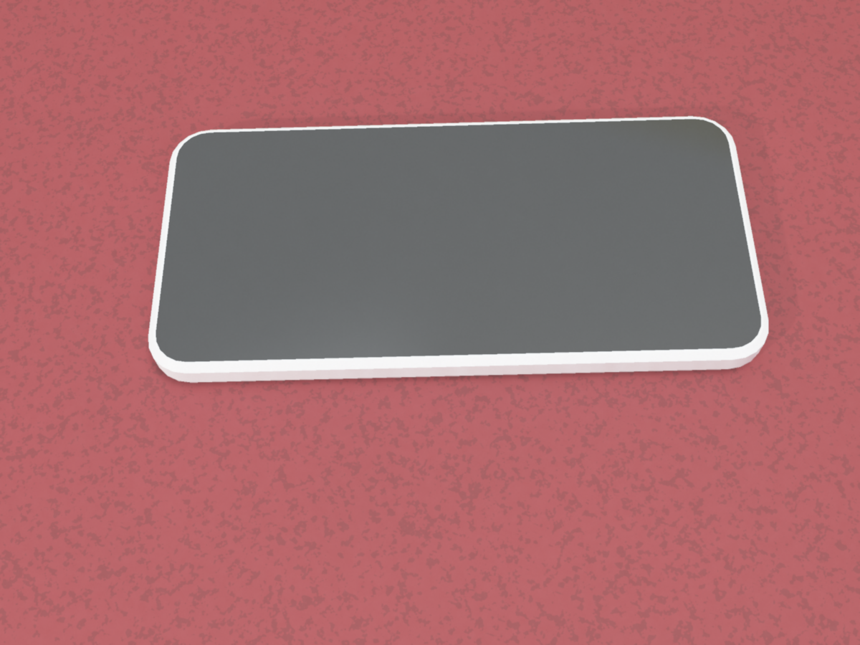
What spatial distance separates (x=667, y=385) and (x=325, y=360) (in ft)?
0.257

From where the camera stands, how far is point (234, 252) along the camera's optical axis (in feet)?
0.810

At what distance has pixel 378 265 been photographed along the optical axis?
244 millimetres

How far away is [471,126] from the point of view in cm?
26.3

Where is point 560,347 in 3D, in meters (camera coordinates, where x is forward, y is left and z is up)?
(0.233, -0.029, -0.006)

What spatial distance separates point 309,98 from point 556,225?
7.9cm

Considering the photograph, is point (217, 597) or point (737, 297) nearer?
point (217, 597)

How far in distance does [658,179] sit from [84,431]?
148 millimetres

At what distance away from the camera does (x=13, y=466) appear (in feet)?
0.761

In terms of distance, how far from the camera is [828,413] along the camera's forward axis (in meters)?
0.233

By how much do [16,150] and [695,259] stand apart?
0.176 metres

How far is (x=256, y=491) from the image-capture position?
0.228 m

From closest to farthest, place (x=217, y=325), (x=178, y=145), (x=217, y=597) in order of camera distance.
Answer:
1. (x=217, y=597)
2. (x=217, y=325)
3. (x=178, y=145)

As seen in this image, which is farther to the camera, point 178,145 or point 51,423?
point 178,145

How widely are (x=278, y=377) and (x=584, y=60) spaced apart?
0.122 metres

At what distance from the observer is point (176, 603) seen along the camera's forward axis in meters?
0.217

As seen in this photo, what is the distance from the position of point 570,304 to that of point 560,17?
0.096 m

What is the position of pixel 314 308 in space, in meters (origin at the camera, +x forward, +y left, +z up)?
(0.239, 0.027, 0.003)

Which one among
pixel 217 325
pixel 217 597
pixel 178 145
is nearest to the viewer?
pixel 217 597

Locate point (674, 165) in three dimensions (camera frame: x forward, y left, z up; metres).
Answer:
(0.256, -0.060, 0.039)

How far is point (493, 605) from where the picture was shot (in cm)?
21.5

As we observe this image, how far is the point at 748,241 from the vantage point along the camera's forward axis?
0.245 meters
